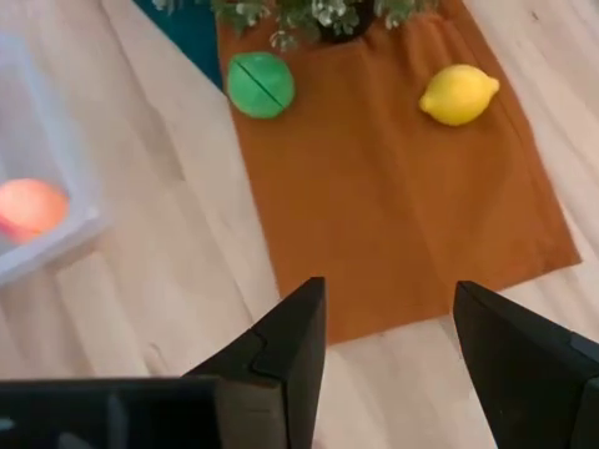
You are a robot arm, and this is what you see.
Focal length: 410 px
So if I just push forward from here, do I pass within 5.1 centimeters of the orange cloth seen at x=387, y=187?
yes
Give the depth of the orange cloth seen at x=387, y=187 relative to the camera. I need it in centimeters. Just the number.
31.8
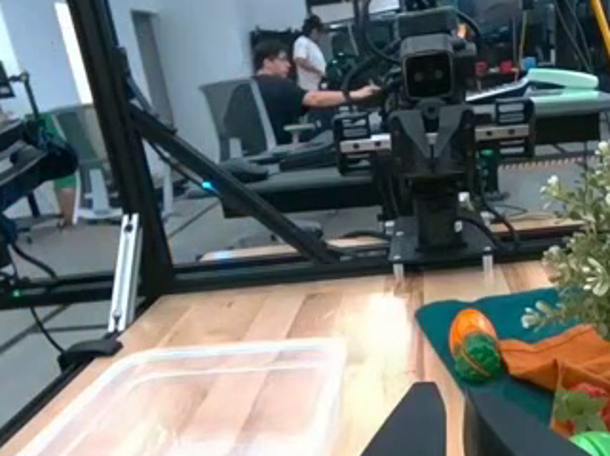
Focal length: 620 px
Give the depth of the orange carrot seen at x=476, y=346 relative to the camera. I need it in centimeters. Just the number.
48.3
